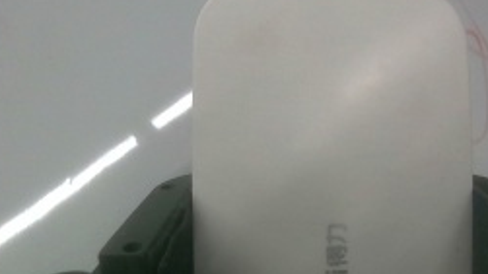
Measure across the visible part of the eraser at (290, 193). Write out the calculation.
Physical size ≈ 6.0 cm
Edge pixels: (193, 193), (471, 193)
Size in pixels = 471 - 193 = 278 px
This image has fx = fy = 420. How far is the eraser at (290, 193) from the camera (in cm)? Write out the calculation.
Distance = focal length · physical size / size in pixels = 420 · 6.0 / 278 = 9.1 cm
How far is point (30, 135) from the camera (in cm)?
14.8
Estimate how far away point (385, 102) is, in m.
0.091
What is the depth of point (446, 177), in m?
0.091
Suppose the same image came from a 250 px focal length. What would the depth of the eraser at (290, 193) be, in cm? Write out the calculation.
Distance = focal length · physical size / size in pixels = 250 · 6.0 / 278 = 5.4 cm
